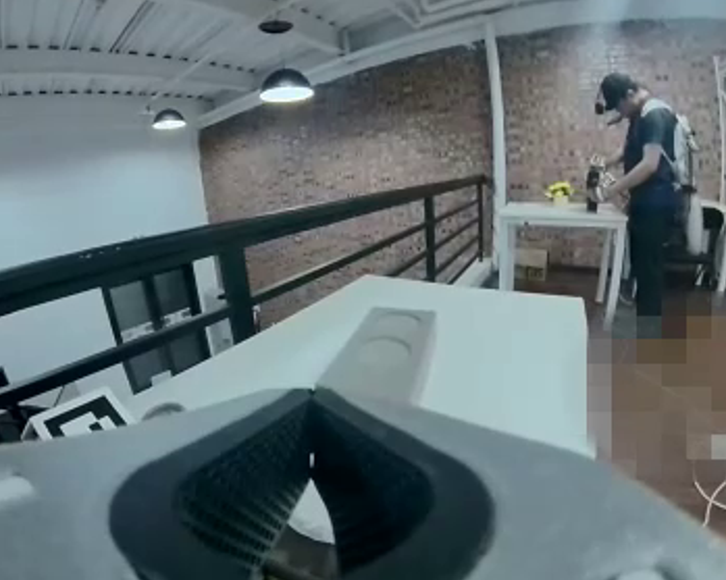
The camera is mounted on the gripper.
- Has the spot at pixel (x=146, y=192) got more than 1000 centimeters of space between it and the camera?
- no
